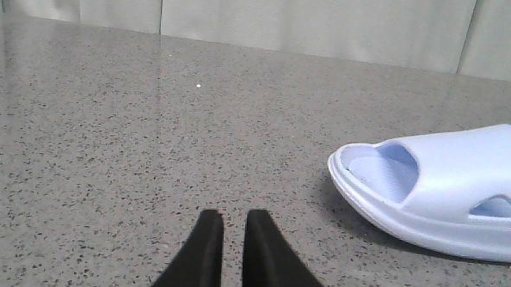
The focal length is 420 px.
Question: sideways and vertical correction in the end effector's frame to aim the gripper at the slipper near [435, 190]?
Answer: 11.3 cm right, 4.9 cm down

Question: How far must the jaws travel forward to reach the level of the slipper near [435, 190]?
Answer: 11.0 cm

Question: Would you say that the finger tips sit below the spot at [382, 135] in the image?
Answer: yes

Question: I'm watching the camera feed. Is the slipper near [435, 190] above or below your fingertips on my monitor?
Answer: above

